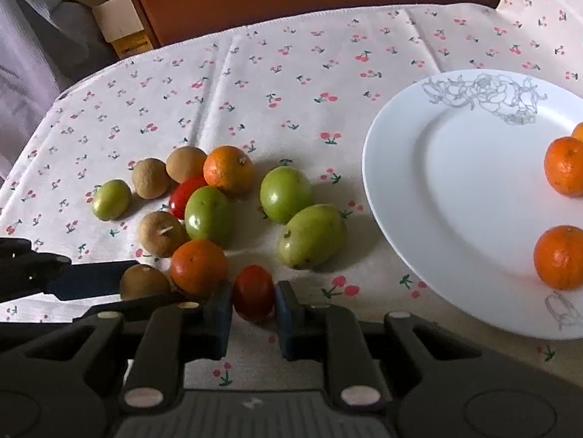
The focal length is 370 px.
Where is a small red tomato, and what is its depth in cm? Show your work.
Location: (252, 295)
Opposite edges: (253, 264), (253, 322)
Apparent size = 322 - 264 = 58 px
Physical size ≈ 2.3 cm
Distance = focal length × physical size / apparent size = 370 × 2.3 / 58 = 14.7 cm
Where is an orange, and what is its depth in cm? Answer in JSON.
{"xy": [565, 248], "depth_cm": 11.8}
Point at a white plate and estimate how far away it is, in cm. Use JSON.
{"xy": [461, 196], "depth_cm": 18.3}
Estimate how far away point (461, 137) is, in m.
0.210
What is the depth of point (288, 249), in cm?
17.8
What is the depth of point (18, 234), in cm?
27.5
